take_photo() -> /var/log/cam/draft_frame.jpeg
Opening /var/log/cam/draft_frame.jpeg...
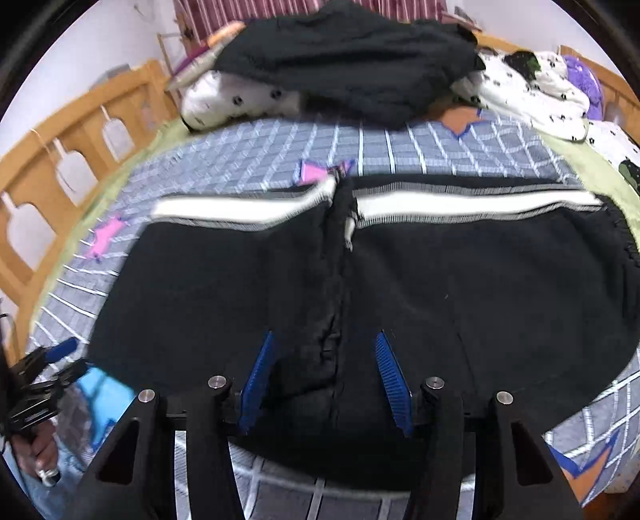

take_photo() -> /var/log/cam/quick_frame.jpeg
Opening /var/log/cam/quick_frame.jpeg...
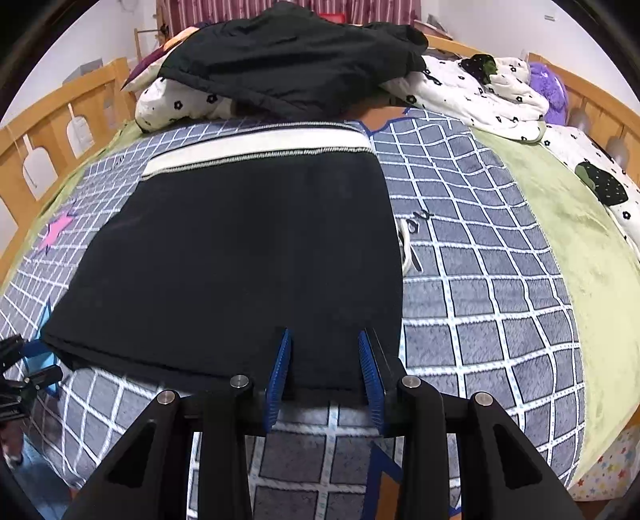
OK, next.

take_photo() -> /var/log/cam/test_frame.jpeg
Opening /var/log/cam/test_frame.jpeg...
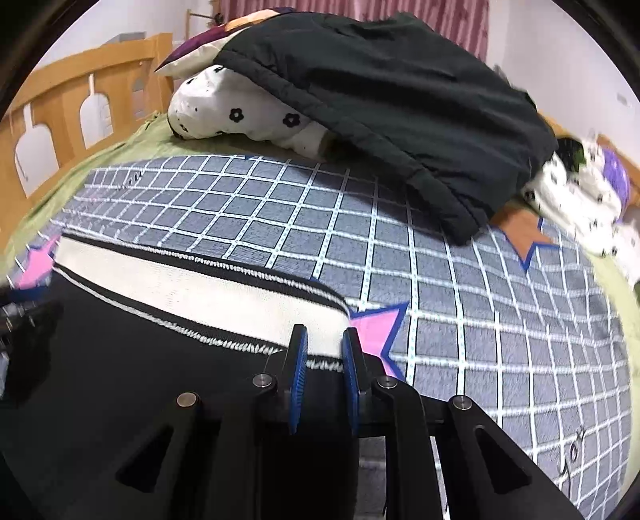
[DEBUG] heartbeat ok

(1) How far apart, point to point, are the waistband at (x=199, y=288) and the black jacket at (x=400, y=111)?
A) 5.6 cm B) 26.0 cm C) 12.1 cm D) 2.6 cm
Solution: B
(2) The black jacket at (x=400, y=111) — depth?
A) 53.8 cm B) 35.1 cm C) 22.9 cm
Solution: C
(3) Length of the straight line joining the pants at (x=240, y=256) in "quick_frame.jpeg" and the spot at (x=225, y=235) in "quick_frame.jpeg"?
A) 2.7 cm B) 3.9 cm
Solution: A
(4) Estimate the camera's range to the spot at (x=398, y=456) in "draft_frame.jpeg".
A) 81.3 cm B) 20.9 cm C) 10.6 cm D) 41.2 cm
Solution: C
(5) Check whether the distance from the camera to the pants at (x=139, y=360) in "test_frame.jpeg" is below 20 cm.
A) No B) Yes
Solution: B
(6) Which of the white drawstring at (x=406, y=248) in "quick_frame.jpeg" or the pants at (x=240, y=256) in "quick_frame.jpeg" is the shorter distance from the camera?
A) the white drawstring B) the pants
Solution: B
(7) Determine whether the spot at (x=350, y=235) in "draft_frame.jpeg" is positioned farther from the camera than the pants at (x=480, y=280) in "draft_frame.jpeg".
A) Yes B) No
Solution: A
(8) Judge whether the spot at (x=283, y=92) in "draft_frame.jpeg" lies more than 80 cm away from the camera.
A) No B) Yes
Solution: A
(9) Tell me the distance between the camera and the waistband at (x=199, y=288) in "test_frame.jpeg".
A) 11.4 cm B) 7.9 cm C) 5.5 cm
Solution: A
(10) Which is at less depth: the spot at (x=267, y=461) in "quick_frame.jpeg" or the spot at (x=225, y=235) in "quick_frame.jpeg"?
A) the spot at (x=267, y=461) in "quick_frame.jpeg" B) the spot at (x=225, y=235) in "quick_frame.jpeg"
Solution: A
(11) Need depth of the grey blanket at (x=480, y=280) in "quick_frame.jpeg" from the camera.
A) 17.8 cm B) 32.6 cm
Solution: A
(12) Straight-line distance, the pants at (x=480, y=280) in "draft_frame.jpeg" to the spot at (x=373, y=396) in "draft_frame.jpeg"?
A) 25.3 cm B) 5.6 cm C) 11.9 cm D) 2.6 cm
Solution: C
